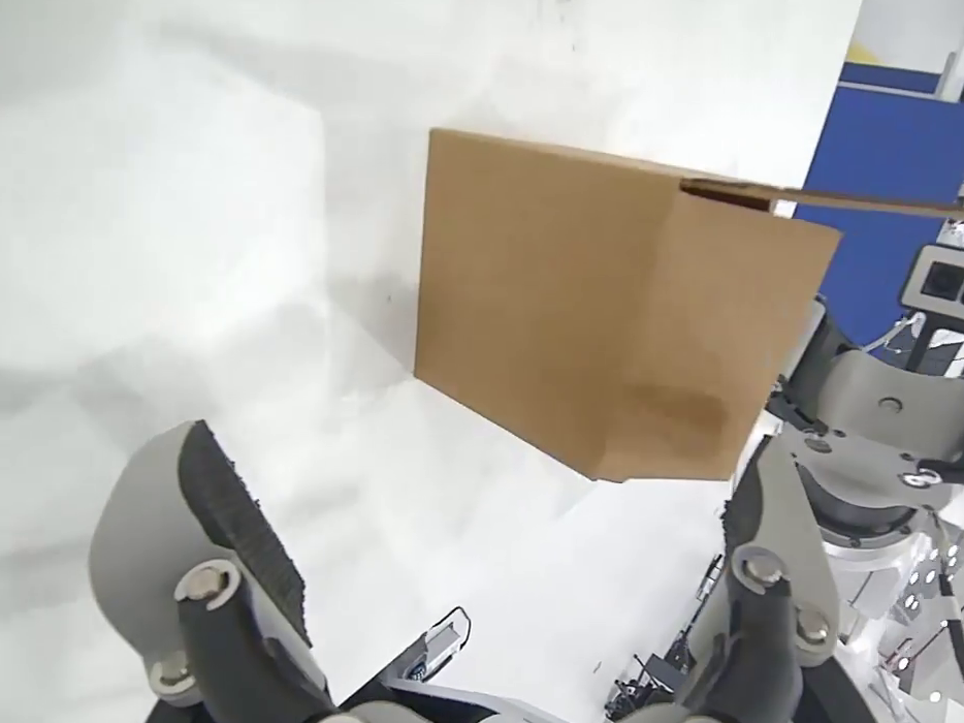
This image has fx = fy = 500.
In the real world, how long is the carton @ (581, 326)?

11.0 centimetres

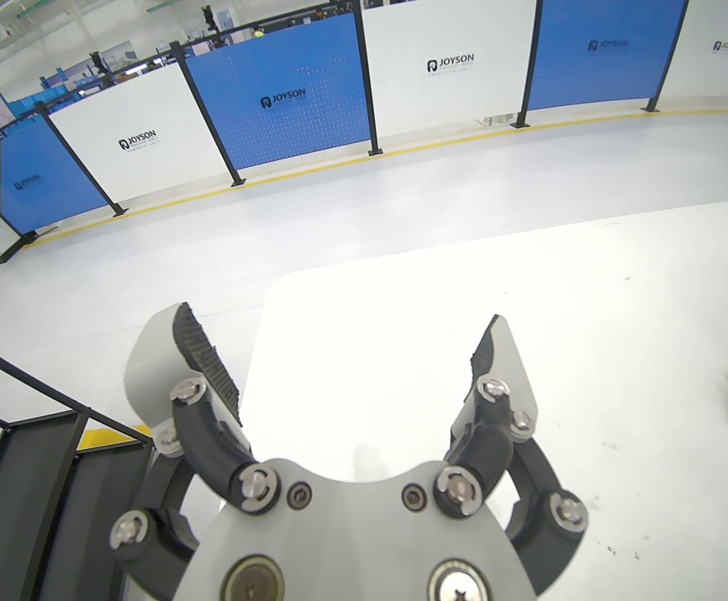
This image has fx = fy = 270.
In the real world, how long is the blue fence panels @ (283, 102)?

135.9 centimetres

